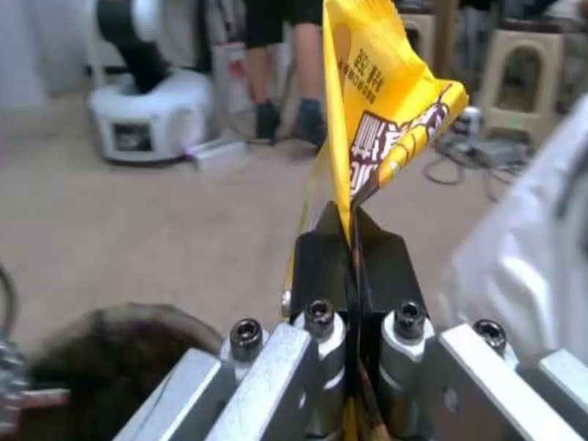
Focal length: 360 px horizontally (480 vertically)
I want to know how far the spot at (285, 180) is from the wrapper @ (376, 117).
A: 133 centimetres
B: 267 centimetres
A
From the camera, how far is the spot at (12, 13)?
A: 200 centimetres
B: 338 centimetres
A
Depth estimate for the wrapper @ (376, 117), please.
A: 14 centimetres
B: 23 centimetres
A
How far does the spot at (15, 89) sit from the spot at (12, 13)?
A: 14 centimetres
B: 31 centimetres
B
Not the pixel distance, the real one: how far is the spot at (64, 59) from the spot at (307, 97)?
A: 461 centimetres
B: 185 centimetres
C: 292 centimetres
D: 728 centimetres
B
How far is the spot at (15, 14) from where the picture was taken?
A: 564 centimetres
B: 336 centimetres
C: 200 centimetres
D: 119 centimetres
C
Compute the depth of the spot at (84, 226) in camera coordinates.
A: 275 centimetres
B: 126 centimetres
C: 58 centimetres
B
